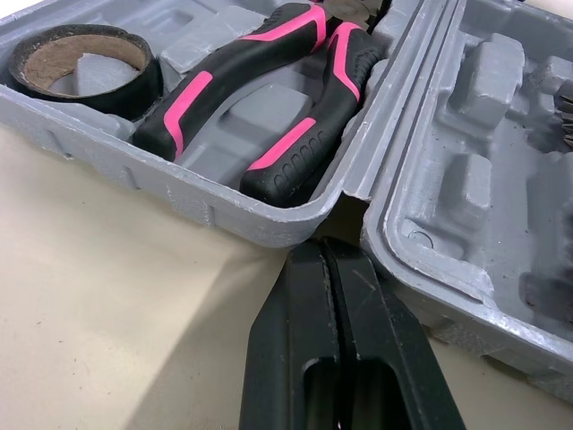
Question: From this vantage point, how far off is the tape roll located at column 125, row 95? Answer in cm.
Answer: Roughly 10 cm.

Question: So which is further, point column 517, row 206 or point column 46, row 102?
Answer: Point column 517, row 206.

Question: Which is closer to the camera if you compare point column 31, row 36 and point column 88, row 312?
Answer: Point column 88, row 312.

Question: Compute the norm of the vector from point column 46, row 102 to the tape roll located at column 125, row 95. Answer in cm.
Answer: Roughly 2 cm.

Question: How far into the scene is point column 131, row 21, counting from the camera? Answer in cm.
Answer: Roughly 14 cm.

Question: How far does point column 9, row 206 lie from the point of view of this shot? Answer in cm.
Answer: Roughly 10 cm.

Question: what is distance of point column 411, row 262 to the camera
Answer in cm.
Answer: Roughly 8 cm.

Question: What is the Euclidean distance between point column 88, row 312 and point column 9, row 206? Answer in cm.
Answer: Roughly 4 cm.

